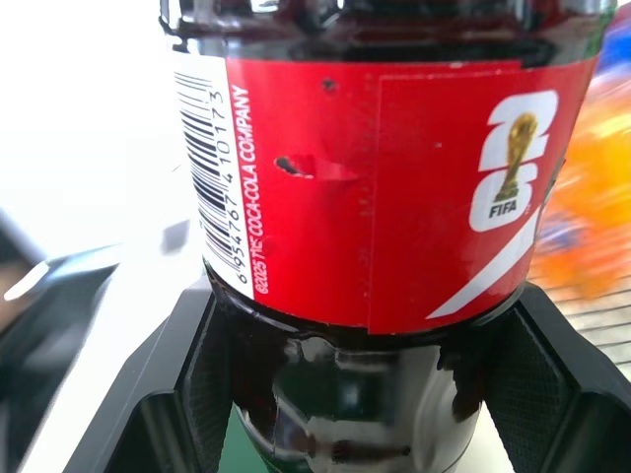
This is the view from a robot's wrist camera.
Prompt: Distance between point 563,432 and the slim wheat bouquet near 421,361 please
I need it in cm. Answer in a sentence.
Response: No slim wheat bouquet in view, so I can't say.

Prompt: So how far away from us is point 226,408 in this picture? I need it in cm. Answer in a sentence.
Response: The picture puts point 226,408 at a depth of 7.5 cm.

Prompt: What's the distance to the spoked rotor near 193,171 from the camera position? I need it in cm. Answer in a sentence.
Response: No spoked rotor in view, so I can't say.

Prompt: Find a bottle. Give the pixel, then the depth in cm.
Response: 393,198, 5.3 cm

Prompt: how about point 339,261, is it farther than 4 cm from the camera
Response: Yes

